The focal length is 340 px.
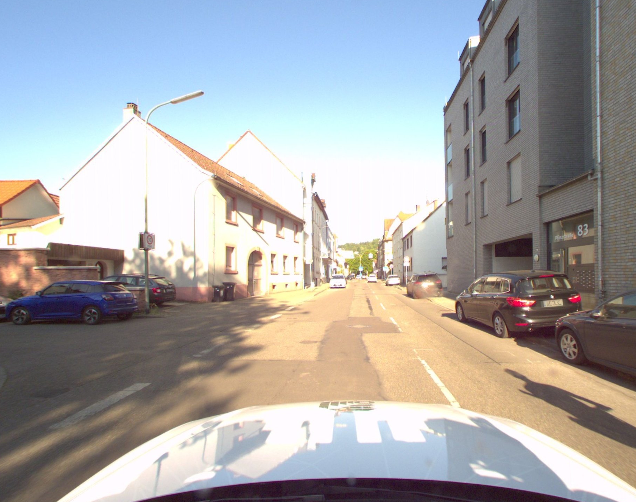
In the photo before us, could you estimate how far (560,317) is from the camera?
236 inches

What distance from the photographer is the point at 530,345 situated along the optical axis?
22.8 ft

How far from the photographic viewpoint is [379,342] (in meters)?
7.41

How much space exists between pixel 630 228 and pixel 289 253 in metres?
24.7

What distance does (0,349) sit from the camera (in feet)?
25.5

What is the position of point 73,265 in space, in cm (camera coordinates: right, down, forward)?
(-1208, 75, 1771)

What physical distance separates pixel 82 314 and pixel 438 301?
16034mm

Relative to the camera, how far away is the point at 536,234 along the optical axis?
12.6 metres

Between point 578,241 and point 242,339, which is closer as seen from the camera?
point 242,339

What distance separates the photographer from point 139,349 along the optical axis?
24.1 ft

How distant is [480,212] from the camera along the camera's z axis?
18.7 meters

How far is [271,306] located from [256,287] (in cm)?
793

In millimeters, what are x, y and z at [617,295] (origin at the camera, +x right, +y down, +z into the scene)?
(4456, 645, 4692)

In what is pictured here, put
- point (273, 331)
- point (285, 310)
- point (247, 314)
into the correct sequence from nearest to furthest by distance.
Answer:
point (273, 331)
point (247, 314)
point (285, 310)

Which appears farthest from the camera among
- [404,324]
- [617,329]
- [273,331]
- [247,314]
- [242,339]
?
[247,314]

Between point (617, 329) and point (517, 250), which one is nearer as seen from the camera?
point (617, 329)

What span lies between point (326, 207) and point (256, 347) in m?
54.1

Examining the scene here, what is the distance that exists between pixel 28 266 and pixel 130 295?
5.72 m

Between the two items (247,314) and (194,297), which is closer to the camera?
(247,314)

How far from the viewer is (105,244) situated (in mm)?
20189

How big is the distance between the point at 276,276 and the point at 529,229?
61.5 ft

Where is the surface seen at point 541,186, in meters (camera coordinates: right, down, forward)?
(8.56, -2.43, 12.53)

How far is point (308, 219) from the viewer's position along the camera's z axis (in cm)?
3638
